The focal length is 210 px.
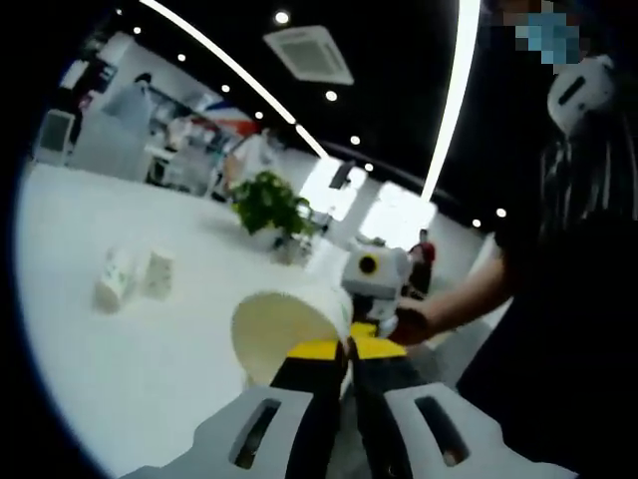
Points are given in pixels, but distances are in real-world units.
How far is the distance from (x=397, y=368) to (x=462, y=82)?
192.3cm

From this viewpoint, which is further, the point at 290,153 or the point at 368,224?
the point at 290,153

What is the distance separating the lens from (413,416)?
0.045 meters

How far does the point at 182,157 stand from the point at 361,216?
429.9 cm

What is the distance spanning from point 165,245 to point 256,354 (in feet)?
1.754

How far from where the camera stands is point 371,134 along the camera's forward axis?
3.987 metres

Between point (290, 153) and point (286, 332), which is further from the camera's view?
point (290, 153)

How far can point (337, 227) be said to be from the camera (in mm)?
5477

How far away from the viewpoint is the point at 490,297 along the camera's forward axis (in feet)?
1.015

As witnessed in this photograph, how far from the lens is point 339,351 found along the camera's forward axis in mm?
91

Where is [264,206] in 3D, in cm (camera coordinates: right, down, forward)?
(-28.4, -14.4, 74.2)

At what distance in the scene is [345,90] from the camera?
287.3cm

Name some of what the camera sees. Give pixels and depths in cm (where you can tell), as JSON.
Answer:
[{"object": "white table", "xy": [150, 369]}, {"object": "potted green plant", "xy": [267, 205], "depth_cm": 73.1}, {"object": "white paper cup", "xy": [284, 334], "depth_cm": 9.7}]

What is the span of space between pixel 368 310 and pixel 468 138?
133.10 inches

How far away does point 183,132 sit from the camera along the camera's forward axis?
290.8 cm

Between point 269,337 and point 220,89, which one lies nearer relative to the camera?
point 269,337

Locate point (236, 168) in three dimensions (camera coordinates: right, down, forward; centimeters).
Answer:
(-72.2, -53.1, 127.0)

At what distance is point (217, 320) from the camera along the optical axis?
1.086 ft
